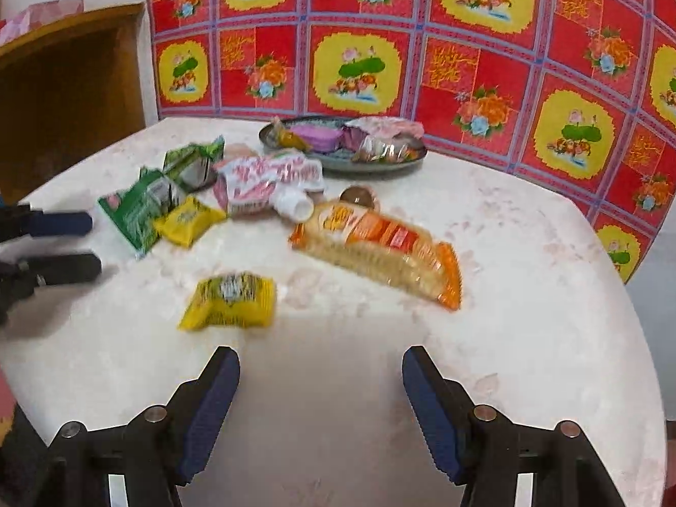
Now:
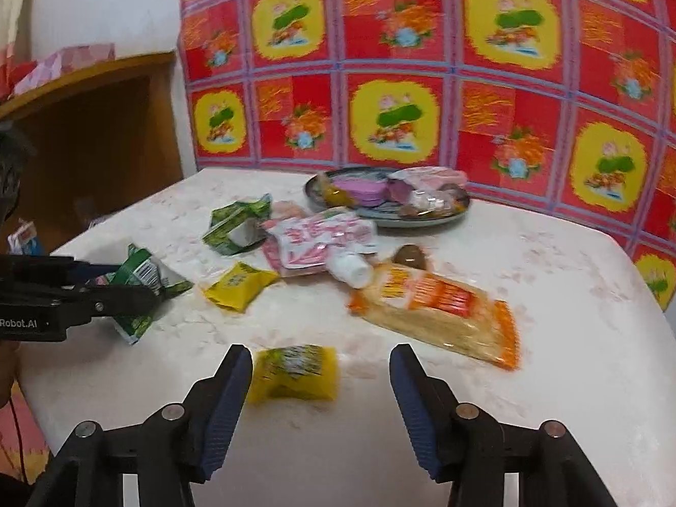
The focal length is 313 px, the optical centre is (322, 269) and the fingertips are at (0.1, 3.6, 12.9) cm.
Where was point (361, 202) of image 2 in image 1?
[315, 147]
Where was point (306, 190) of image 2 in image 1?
[262, 135]
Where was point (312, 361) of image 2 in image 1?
[248, 288]
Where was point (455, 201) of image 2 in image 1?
[408, 149]
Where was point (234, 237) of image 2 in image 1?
[186, 177]
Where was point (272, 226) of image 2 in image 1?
[222, 165]
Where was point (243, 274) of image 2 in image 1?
[193, 212]
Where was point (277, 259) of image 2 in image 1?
[225, 197]
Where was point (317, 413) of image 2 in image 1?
[253, 340]
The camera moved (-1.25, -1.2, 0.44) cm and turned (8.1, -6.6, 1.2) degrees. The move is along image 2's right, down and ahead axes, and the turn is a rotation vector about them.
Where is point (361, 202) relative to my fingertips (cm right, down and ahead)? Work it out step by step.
Same point in image 1: (315, 147)
Lens distortion: too large to triangulate
Depth ~ 30.6 cm
Right of the camera ~ 3.9 cm
Down from the camera ~ -6.7 cm
Offset = (right, down, depth) - fingertips = (3.9, -6.7, 30.6) - (0.1, 3.6, 12.9) = (3.8, -10.3, 17.7) cm
Would the fingertips close on that exact spot? no
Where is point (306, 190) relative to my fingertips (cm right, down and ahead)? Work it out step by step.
Same point in image 1: (262, 135)
Lens distortion: small
Without the rotation = (262, 135) rotated by (-8.1, 6.6, -1.2) degrees = (299, 187)
Shift in x = 299 - 306 = -7 px, too small to triangulate
Depth ~ 31.2 cm
Right of the camera = (x - centre x) * depth / focal length = (306 - 322) * 31.2 / 313 = -1.6 cm
Down from the camera = (y - centre y) * depth / focal length = (190 - 269) * 31.2 / 313 = -7.9 cm
Offset = (right, down, depth) - fingertips = (-1.6, -7.9, 31.2) - (0.1, 3.6, 12.9) = (-1.7, -11.5, 18.3) cm
Would the fingertips close on that exact spot? no
